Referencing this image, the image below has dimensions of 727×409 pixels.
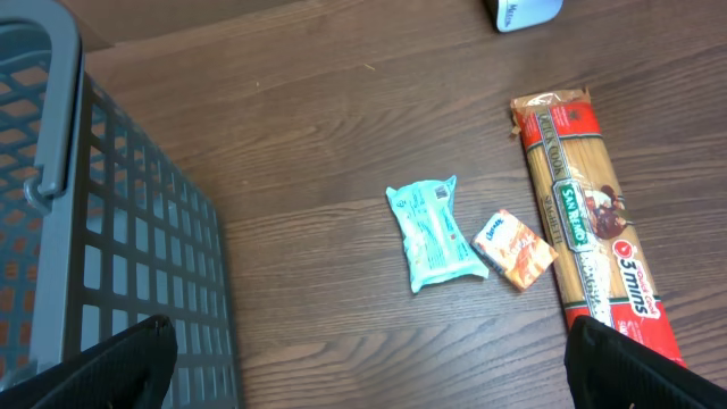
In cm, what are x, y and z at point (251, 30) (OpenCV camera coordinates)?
(-18.8, -28.9, 60.7)

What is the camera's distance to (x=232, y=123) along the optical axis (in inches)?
21.30

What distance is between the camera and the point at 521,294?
1.290 ft

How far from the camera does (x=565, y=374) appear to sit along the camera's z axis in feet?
0.262

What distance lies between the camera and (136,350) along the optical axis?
73 millimetres

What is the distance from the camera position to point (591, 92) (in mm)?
467

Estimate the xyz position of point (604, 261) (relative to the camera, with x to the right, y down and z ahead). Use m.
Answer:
(0.235, 0.056, 0.359)

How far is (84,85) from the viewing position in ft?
0.783

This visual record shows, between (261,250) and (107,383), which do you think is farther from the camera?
(261,250)

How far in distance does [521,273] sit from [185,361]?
14.04 inches

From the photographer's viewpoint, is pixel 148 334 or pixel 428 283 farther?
pixel 428 283

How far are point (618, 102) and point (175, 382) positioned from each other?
544mm

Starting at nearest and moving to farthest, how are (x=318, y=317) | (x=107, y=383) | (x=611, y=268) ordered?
(x=107, y=383)
(x=611, y=268)
(x=318, y=317)

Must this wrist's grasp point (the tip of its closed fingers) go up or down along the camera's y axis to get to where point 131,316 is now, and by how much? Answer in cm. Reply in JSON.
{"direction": "down", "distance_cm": 3.8}

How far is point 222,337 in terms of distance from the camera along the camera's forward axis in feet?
1.193

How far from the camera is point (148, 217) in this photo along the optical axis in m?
0.289

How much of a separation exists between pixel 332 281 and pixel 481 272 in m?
0.167

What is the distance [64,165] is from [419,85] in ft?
1.382

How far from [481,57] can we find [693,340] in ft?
1.329

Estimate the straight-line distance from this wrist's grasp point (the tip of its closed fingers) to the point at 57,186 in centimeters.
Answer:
18.8

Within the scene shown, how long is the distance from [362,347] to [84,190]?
29.5 cm

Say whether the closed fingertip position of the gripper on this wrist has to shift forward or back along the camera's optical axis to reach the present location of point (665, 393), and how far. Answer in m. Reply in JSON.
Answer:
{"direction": "back", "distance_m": 0.037}

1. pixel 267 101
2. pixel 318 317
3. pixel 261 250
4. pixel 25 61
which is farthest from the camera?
pixel 267 101

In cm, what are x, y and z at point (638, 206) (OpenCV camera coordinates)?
(30.5, 0.1, 40.7)

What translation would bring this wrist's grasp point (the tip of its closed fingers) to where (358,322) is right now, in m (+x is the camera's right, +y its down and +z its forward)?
(-0.007, 0.096, 0.315)

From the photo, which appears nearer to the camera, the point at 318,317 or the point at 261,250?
the point at 318,317

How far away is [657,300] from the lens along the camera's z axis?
1.130ft
